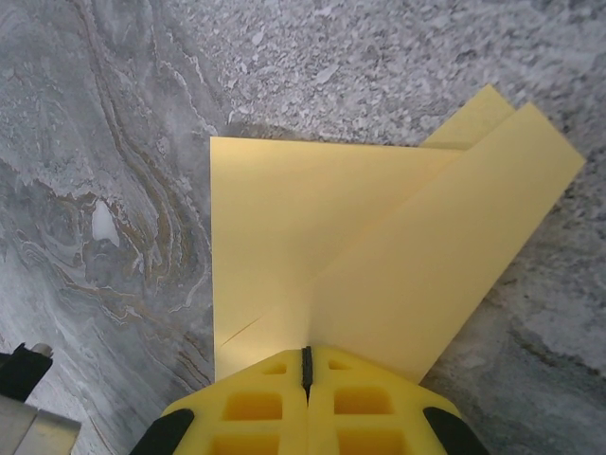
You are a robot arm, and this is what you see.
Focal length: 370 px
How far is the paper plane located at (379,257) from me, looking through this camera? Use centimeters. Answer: 7.9cm
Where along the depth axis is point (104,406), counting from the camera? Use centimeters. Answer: 17.6cm
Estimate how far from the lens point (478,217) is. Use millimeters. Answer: 67mm
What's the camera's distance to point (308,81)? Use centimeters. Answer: 8.5cm
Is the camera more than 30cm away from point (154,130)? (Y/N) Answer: N
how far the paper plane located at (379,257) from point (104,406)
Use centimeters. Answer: 16.8cm
